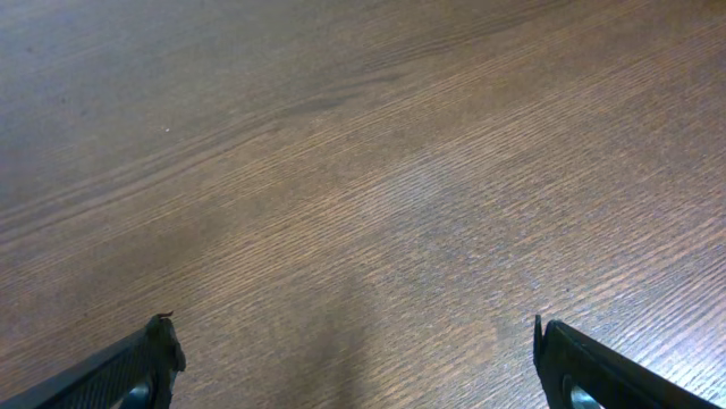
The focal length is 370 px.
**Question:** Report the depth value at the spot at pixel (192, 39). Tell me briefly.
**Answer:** Somewhere near 31.8cm.

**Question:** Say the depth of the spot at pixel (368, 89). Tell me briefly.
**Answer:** Approximately 26.8cm.

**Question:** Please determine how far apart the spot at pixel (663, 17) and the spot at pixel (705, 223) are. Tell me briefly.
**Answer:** Looks like 18.3cm.

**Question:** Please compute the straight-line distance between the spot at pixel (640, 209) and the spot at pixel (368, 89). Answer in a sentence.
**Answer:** That's roughly 18.5cm.

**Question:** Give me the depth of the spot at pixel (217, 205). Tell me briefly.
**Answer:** Close to 22.8cm.

